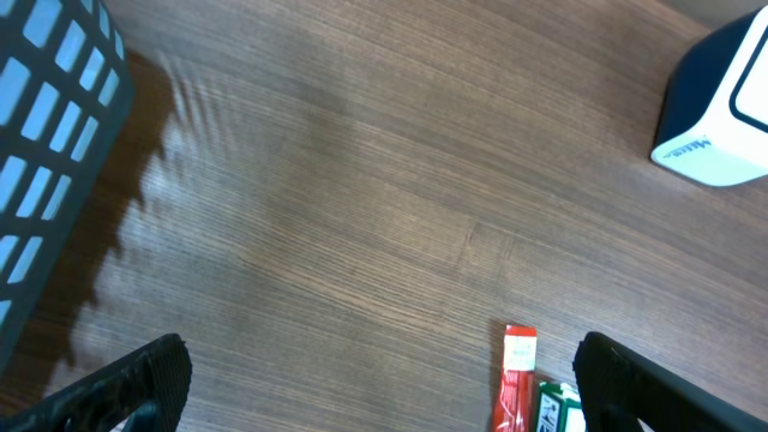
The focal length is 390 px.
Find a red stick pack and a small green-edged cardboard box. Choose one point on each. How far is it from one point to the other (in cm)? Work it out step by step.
Red stick pack: pixel (516, 390), depth ≈ 29.9 cm
Small green-edged cardboard box: pixel (561, 415), depth ≈ 27.4 cm
Gap across the image ≈ 2.4 cm
Depth gap = 29.9 − 27.4 = 2.5 cm
Total distance = √(gap across the image² + depth gap²) = √(2.4² + 2.5²) = 3.5 cm
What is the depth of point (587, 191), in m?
0.341
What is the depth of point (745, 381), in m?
0.344
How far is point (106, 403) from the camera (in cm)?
6.8
